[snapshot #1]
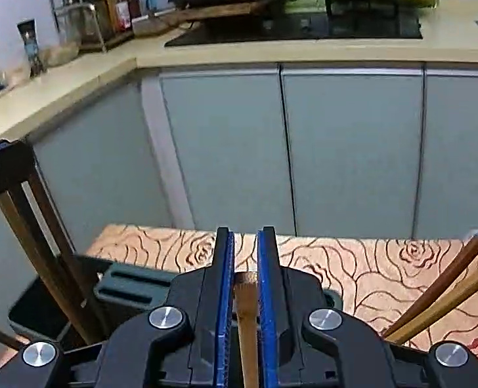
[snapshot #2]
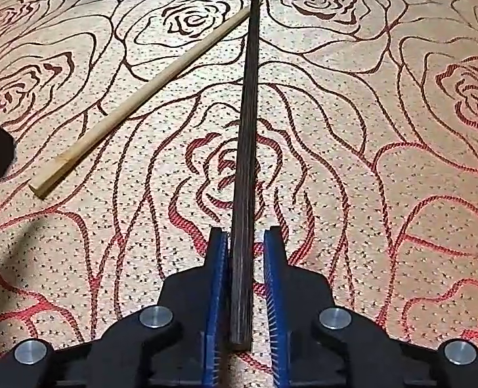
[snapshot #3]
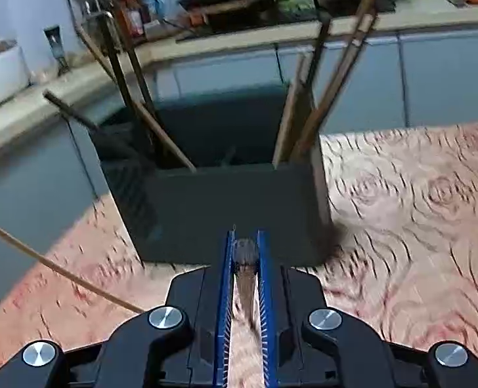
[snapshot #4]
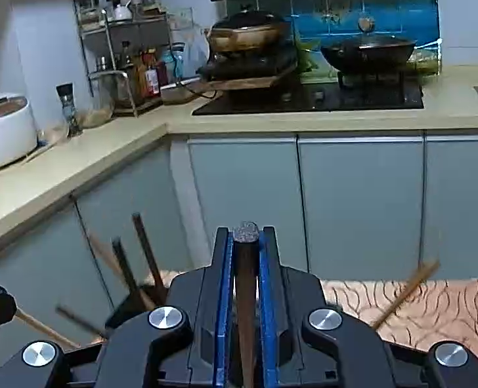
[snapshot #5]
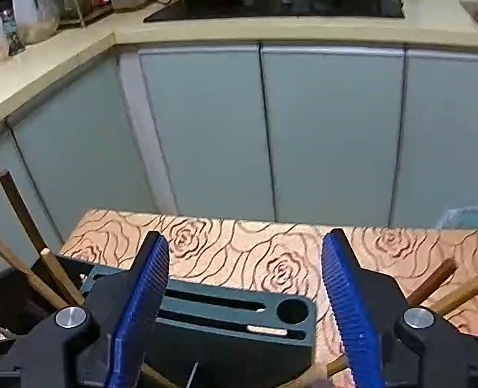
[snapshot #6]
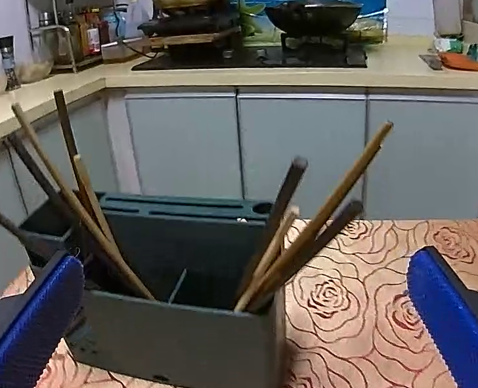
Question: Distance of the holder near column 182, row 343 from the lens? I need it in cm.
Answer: 30.8 cm.

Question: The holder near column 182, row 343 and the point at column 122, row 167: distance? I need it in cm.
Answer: 112.0 cm.

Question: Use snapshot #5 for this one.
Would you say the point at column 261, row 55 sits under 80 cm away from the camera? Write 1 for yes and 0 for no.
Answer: 0

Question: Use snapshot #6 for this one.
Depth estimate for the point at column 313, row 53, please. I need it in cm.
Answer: 125.1 cm.

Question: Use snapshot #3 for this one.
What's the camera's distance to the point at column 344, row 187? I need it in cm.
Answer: 49.2 cm.

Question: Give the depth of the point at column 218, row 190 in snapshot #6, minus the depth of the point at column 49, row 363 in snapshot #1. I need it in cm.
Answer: 122.1 cm.

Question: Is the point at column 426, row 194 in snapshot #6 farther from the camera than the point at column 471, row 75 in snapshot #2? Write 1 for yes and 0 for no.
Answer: 1

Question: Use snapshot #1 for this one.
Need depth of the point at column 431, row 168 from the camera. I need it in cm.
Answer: 99.6 cm.

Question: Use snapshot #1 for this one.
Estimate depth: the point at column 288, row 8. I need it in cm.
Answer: 137.9 cm.

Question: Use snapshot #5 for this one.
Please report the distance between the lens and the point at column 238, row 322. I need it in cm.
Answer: 22.8 cm.

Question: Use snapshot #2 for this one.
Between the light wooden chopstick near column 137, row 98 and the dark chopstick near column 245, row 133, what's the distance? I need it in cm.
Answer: 6.0 cm.

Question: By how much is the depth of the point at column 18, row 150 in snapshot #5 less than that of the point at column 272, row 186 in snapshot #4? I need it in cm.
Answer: 43.2 cm.

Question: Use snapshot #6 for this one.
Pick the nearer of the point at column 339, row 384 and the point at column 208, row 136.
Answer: The point at column 339, row 384.

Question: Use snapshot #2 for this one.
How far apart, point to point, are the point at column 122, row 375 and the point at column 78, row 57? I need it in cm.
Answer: 21.1 cm.

